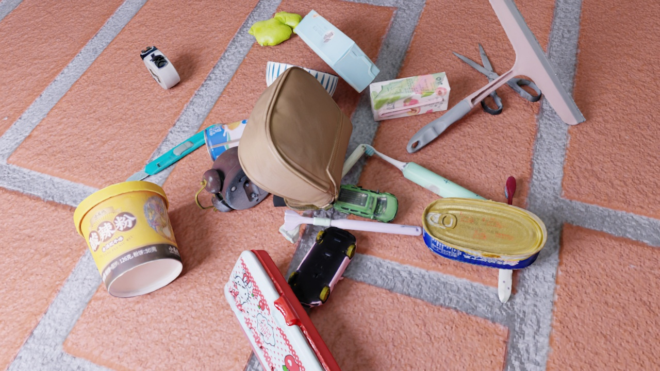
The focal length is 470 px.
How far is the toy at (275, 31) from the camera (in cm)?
90.0
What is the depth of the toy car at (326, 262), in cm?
61.0
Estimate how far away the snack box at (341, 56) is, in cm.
78.3
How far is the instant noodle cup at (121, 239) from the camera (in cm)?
61.6
